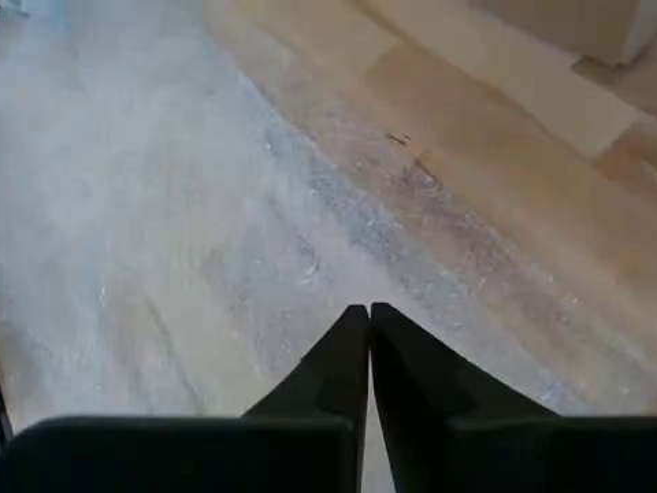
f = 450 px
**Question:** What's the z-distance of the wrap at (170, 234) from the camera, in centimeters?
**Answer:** I'd say 33.9 centimeters.

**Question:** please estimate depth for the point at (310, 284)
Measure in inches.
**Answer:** Close to 11.2 inches.

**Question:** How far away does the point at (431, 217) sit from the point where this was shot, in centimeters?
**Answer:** Looks like 27.3 centimeters.

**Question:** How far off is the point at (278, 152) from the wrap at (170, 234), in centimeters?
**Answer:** Close to 10.3 centimeters.

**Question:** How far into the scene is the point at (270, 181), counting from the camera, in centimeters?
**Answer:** I'd estimate 32.4 centimeters.

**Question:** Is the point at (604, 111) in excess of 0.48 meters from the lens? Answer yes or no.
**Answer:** no

